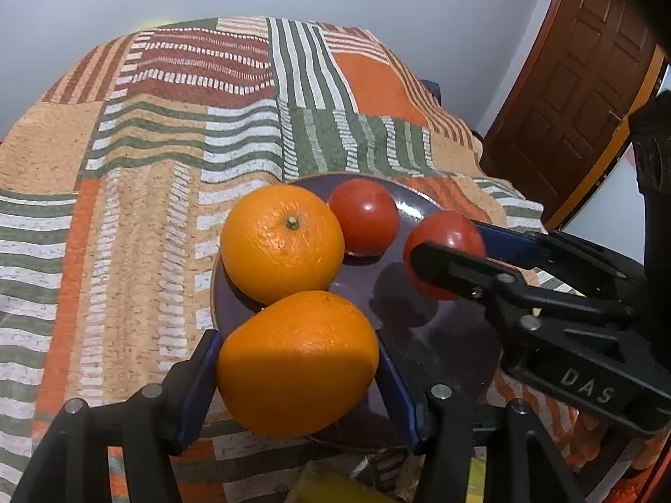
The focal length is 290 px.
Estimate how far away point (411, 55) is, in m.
1.108
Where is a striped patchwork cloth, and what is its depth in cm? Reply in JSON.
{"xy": [70, 277], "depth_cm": 15.5}
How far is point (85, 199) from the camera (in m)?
0.181
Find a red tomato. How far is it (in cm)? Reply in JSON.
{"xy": [366, 211], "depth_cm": 16.5}
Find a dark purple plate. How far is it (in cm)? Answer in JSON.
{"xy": [451, 340], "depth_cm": 16.2}
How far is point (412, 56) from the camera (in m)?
1.117
